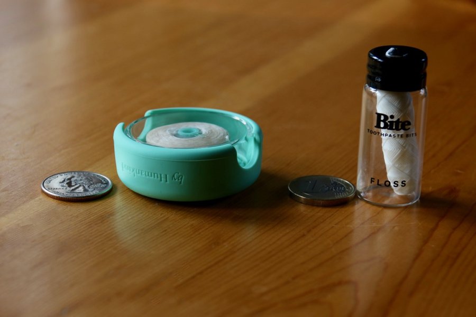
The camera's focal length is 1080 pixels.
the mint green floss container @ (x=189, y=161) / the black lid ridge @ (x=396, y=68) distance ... 8 cm
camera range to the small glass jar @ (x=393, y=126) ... 36 cm
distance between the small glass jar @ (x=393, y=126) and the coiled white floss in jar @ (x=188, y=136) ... 7 cm
